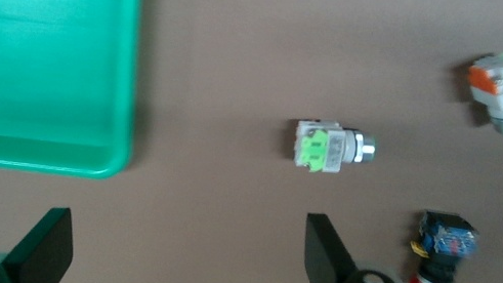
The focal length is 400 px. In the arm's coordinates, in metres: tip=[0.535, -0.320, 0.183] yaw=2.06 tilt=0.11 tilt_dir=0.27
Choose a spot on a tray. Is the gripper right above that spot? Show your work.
Tray: pixel (127, 41)
Going straight down, the gripper lands at: (207, 115)
Error right in the picture ≈ -0.059 m
Error up in the picture ≈ 0.069 m
Picture right, in the arm's axes = (cos(yaw), sin(yaw)) = (cos(2.06), sin(2.06)) = (-0.470, 0.883)
Picture up, in the arm's axes = (-sin(yaw), cos(yaw)) = (-0.883, -0.470)
Move = error right × picture right + error up × picture up = -0.059 × (-0.470, 0.883) + 0.069 × (-0.883, -0.470) = (-0.033, -0.085) m
Goal = tip + move = (0.535, -0.320) + (-0.033, -0.085) = (0.502, -0.405) m
Distance to move = √((-0.033)² + (-0.085)²) = 0.091 m
Lined up (within 0.02 m)? 0.091 ≥ 0.02, so no
